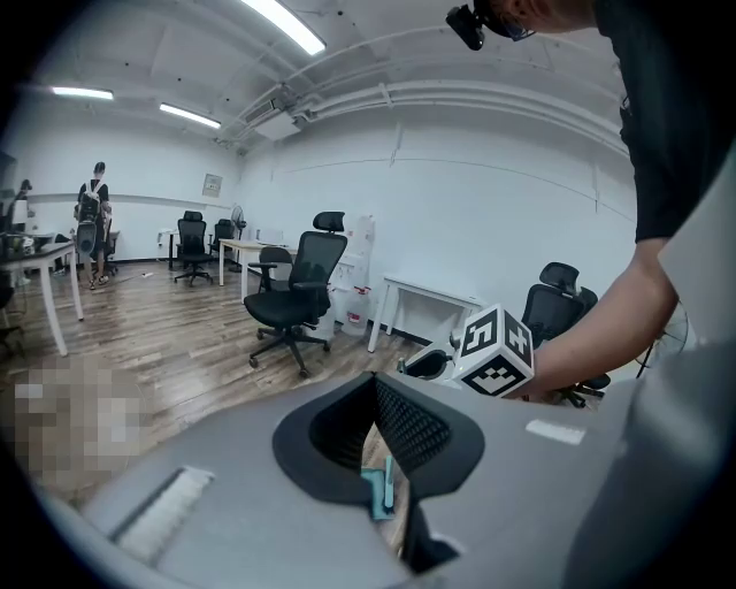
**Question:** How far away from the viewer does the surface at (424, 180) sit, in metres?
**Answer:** Approx. 1.72 meters.

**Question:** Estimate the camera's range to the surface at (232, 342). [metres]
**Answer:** Approx. 1.23 meters.

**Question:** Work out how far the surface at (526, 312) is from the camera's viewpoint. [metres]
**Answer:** Approx. 0.98 meters.

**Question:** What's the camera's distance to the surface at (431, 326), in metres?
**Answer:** Approx. 1.91 meters.

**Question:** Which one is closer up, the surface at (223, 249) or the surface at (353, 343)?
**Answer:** The surface at (353, 343).

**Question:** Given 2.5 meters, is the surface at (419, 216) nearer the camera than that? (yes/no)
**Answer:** Yes.

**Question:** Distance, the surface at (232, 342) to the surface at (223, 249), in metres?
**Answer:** Approx. 1.84 meters.

